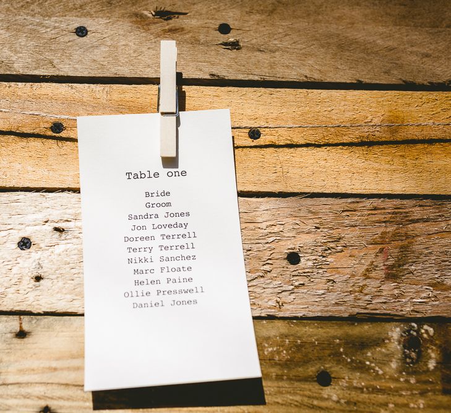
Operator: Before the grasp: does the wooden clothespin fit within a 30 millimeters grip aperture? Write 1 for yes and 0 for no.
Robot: 1
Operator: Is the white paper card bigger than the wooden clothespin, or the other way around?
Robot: The white paper card.
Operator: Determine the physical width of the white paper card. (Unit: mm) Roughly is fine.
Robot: 96 millimeters.
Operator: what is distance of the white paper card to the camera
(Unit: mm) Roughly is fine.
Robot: 318 millimeters.
